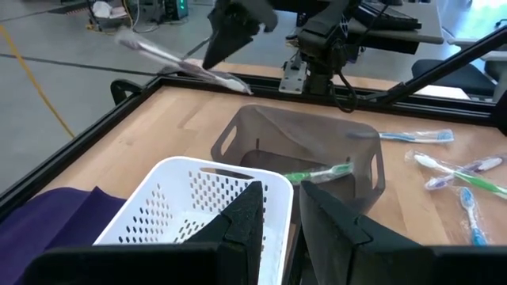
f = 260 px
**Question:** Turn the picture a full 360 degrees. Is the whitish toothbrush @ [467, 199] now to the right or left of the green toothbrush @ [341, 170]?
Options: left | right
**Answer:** right

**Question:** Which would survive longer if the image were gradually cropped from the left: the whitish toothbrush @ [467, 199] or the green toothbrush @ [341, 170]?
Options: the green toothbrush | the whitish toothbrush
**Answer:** the whitish toothbrush

